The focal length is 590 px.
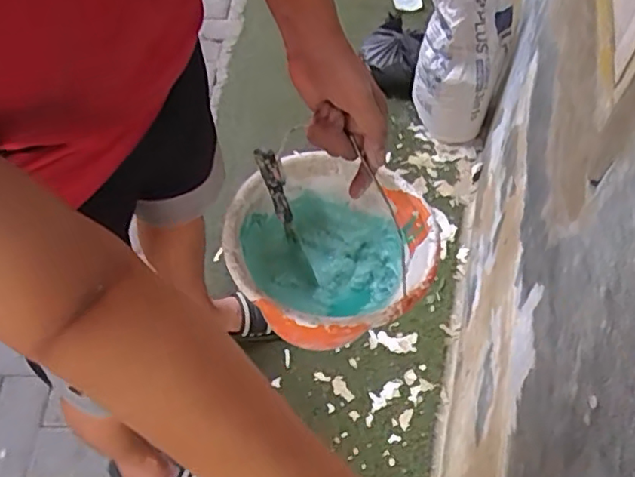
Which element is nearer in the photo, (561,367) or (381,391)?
(561,367)

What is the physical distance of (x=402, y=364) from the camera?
129.6 cm

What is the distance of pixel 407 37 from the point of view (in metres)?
1.775

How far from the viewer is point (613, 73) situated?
68.2 centimetres

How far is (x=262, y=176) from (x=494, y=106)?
116.5 centimetres

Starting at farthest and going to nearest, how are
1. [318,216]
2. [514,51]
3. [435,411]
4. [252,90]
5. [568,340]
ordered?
[252,90] > [514,51] > [435,411] > [318,216] > [568,340]

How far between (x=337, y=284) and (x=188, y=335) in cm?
42.5

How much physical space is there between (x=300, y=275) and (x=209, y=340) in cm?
39.9

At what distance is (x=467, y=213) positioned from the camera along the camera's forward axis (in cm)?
160.3

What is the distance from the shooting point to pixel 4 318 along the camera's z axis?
0.346 meters

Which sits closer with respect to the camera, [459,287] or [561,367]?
[561,367]

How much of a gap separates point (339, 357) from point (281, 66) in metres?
1.171

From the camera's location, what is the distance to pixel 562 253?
70.0 cm

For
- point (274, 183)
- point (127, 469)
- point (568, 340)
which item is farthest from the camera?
point (127, 469)

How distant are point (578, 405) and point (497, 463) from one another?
27.2cm

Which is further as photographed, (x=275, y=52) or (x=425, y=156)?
(x=275, y=52)

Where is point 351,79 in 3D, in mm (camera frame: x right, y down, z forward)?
(29, -135, 500)

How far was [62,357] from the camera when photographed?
1.161 ft

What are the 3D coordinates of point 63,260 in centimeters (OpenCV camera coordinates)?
(-15.6, 1.4, 36.5)

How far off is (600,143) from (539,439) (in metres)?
0.332

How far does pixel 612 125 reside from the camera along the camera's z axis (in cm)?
63.0

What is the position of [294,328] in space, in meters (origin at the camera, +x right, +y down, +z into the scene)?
(-0.028, 0.108, 0.711)

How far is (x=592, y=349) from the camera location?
0.538m
